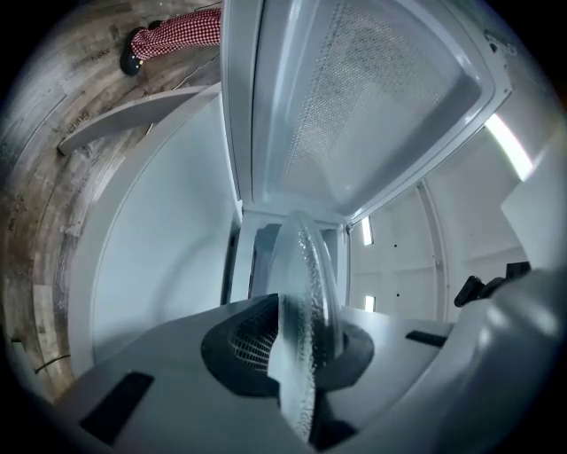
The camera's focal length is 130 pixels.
Question: Depth to pixel (183,209), please. No need to be exact.
Answer: approx. 9 centimetres

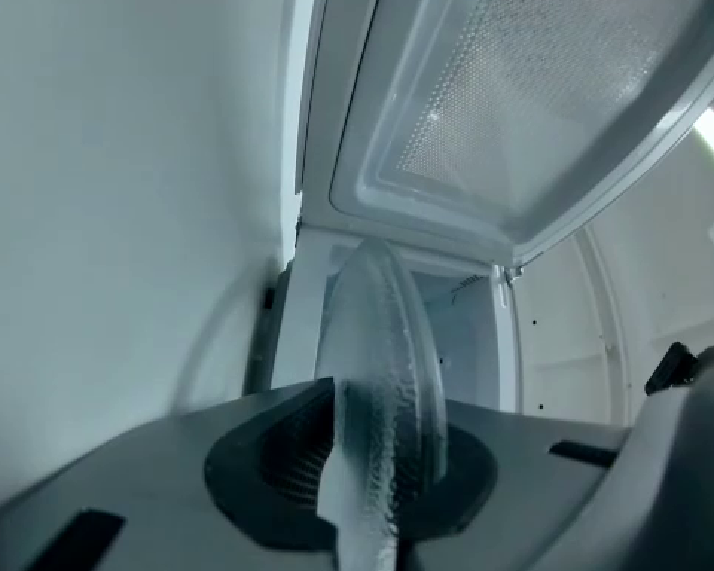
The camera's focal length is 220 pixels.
Question: Depth to pixel (326,91), please. No need to be exact.
Answer: approx. 8 centimetres

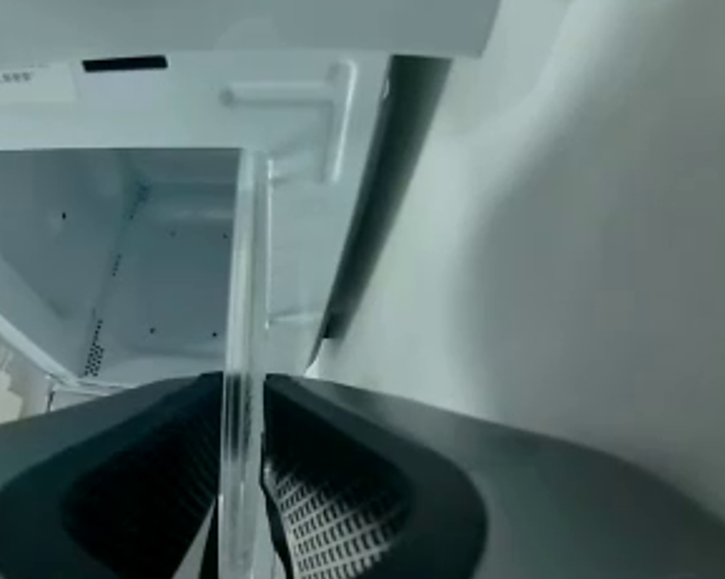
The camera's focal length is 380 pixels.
Question: Depth to pixel (312,276), please. No need to be exact.
Answer: approx. 16 centimetres

